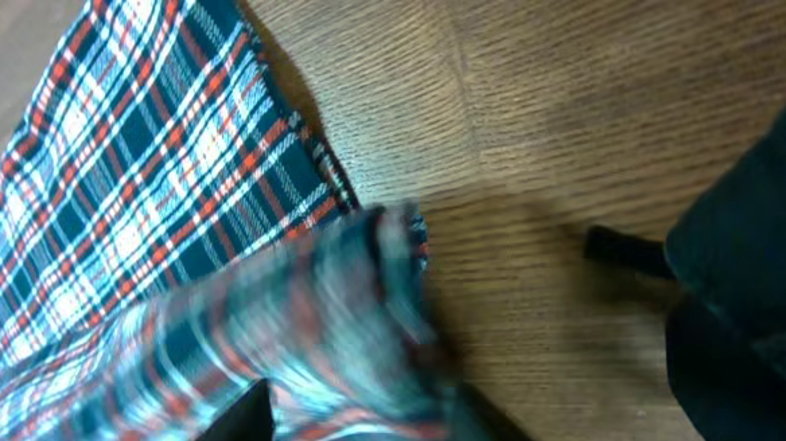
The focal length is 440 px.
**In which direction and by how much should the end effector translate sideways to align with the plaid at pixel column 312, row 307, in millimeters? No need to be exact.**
18mm left

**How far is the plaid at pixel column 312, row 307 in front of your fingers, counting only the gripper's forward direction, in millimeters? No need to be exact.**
41mm

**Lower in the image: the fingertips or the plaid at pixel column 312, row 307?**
the fingertips

